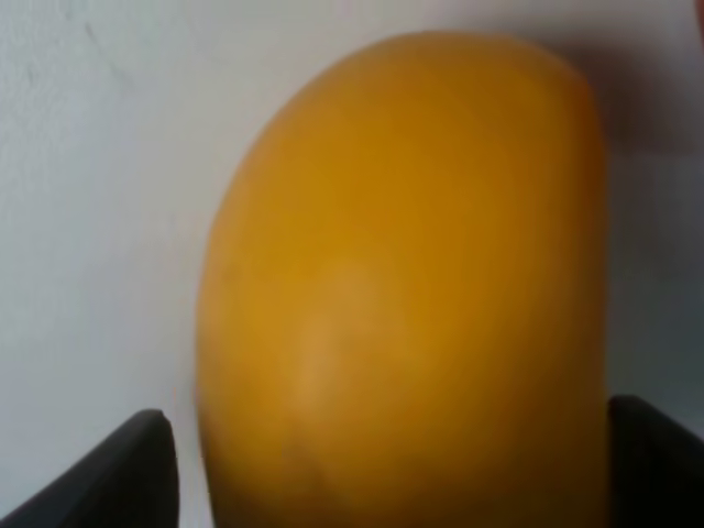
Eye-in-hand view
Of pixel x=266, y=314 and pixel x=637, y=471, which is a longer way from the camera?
pixel x=637, y=471

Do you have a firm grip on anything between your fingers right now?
No, there is an object between my fingers, but a gap shows beside the left one.

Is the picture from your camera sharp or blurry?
It is rather blurry, with soft edges and little fine detail.

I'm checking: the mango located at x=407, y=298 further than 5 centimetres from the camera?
Yes.

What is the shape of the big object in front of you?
Rounded and oval

